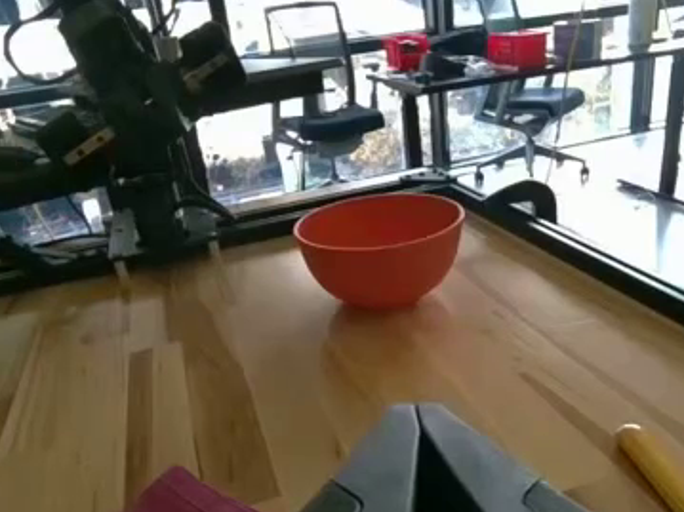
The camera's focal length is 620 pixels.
1. quick depth q: does the yellow handle need to go farther from the cam or closer to the cam to get to the small red plastic bowl at (399, 223)?
farther
2. On screen, must the small red plastic bowl at (399, 223) move down or up to reach the yellow handle?
down
3. Which way across the photo must the small red plastic bowl at (399, 223) be dragged so that it reaches the yellow handle? Answer right or left.
right
4. Does the small red plastic bowl at (399, 223) span less than 0.094 m in width? Reply YES or NO.
NO
